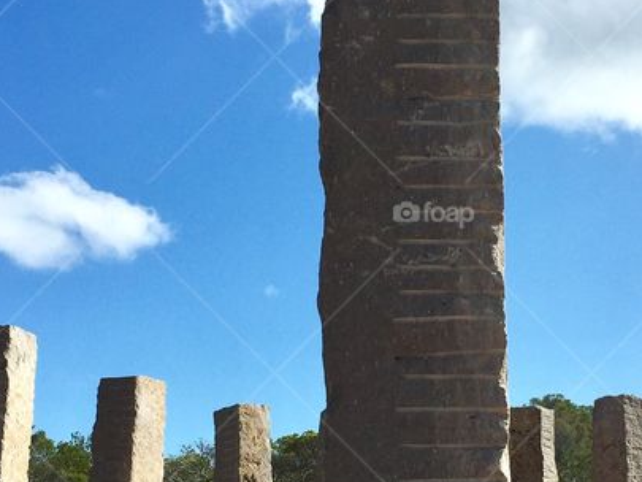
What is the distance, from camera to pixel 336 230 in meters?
6.02

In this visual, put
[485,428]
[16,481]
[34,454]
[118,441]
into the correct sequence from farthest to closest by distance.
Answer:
1. [34,454]
2. [118,441]
3. [16,481]
4. [485,428]

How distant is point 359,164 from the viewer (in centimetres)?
607

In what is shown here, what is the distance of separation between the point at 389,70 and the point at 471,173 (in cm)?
76

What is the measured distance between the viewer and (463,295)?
5727 mm

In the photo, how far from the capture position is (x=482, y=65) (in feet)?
20.0

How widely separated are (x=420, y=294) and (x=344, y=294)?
16.4 inches

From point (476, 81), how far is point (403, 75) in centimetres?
40

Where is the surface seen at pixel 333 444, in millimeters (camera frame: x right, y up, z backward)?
(68, -1061, -5693)

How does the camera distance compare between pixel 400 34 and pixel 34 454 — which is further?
pixel 34 454

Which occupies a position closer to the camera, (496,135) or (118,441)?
(496,135)

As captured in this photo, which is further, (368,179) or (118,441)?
(118,441)

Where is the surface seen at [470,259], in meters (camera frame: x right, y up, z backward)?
(0.79, -0.10, -5.79)

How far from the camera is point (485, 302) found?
572 cm

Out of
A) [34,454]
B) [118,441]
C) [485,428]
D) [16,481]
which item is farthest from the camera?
[34,454]

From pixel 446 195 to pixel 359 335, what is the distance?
0.88 metres

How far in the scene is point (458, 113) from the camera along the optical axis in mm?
6036

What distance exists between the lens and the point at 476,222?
230 inches

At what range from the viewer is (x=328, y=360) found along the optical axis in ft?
19.0

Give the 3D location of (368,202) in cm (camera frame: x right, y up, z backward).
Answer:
(26, 21, -598)

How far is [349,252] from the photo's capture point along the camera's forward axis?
5.95 m

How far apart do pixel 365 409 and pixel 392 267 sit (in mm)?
767

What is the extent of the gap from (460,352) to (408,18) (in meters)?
1.93
